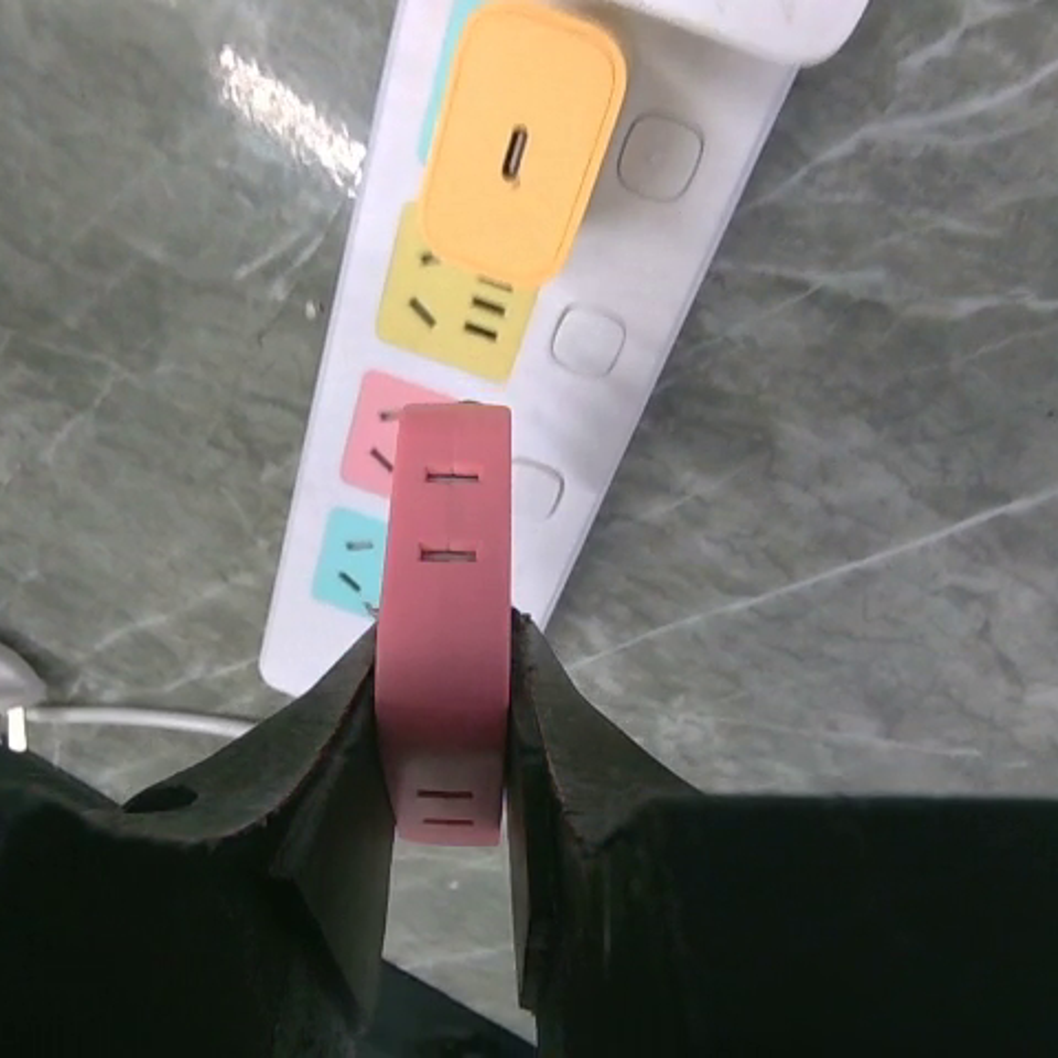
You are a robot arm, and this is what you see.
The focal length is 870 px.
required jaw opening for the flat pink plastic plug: 1.6 centimeters
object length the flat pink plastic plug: 6.4 centimeters
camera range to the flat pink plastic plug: 11.0 centimeters
